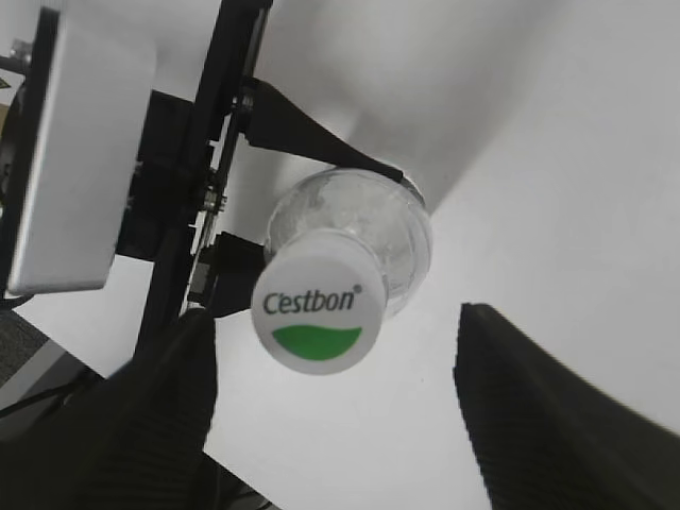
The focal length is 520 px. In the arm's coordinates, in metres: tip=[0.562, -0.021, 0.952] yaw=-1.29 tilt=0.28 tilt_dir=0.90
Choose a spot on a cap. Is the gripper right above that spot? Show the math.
Cap: pixel (320, 296)
Where the gripper would land: (338, 341)
Offset right in the image ≈ -0.004 m
Offset up in the image ≈ 0.011 m
Image right, in the arm's axes = (cos(yaw), sin(yaw)) = (cos(-1.29), sin(-1.29)) = (0.277, -0.961)
Image up, in the arm's axes = (-sin(yaw), cos(yaw)) = (0.961, 0.277)
Move = offset right · image right + offset up · image up = -0.004 · (0.277, -0.961) + 0.011 · (0.961, 0.277) = (0.009, 0.007) m
New position = tip + move = (0.562, -0.021) + (0.009, 0.007) = (0.571, -0.014) m
Length of the move = √(0.009² + 0.007²) = 0.011 m
Lined up (within 0.02 m)? 0.011 < 0.02, so yes
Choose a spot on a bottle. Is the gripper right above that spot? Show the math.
Bottle: pixel (347, 244)
Where the gripper would land: (338, 341)
Offset right in the image ≈ 0.001 m
Offset up in the image ≈ 0.021 m
Image right, in the arm's axes = (cos(yaw), sin(yaw)) = (cos(-1.29), sin(-1.29)) = (0.277, -0.961)
Image up, in the arm's axes = (-sin(yaw), cos(yaw)) = (0.961, 0.277)
Move = offset right · image right + offset up · image up = 0.001 · (0.277, -0.961) + 0.021 · (0.961, 0.277) = (0.020, 0.005) m
New position = tip + move = (0.562, -0.021) + (0.020, 0.005) = (0.582, -0.016) m
Length of the move = √(0.020² + 0.005²) = 0.021 m
Lined up (within 0.02 m)? 0.021 ≥ 0.02, so no
